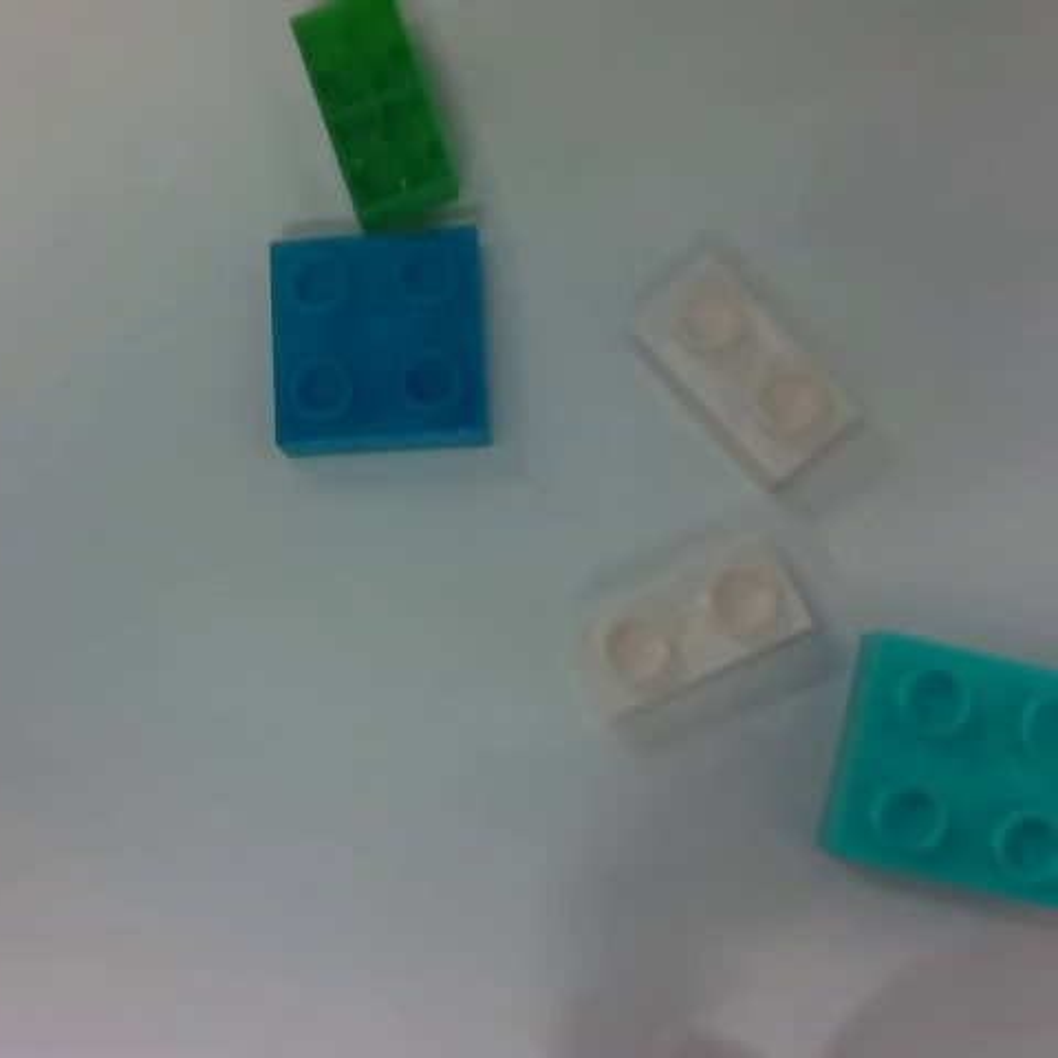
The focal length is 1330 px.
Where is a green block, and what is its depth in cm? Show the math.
Position in the image: (355, 42)
Opposite edges: (326, 126), (428, 91)
Size in pixels = sqrt((428 - 326)**2 + (126 - 91)**2) = 108 px
Physical size ~ 1.6 cm
Depth = focal length * physical size / size in pixels = 1330 * 1.6 / 108 = 19.7 cm
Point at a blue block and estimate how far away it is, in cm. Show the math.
Position in the image: (380, 314)
Opposite edges: (372, 237), (384, 448)
Size in pixels = sqrt((384 - 372)**2 + (448 - 237)**2) = 211 px
Physical size ~ 3.1 cm
Depth = focal length * physical size / size in pixels = 1330 * 3.1 / 211 = 19.5 cm
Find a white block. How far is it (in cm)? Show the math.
Position in the image: (721, 351)
Opposite edges: (663, 289), (818, 452)
Size in pixels = sqrt((818 - 663)**2 + (452 - 289)**2) = 225 px
Physical size ~ 3.2 cm
Depth = focal length * physical size / size in pixels = 1330 * 3.2 / 225 = 18.9 cm
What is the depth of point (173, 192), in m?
0.208
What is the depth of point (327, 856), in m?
0.195
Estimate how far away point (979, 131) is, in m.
0.195
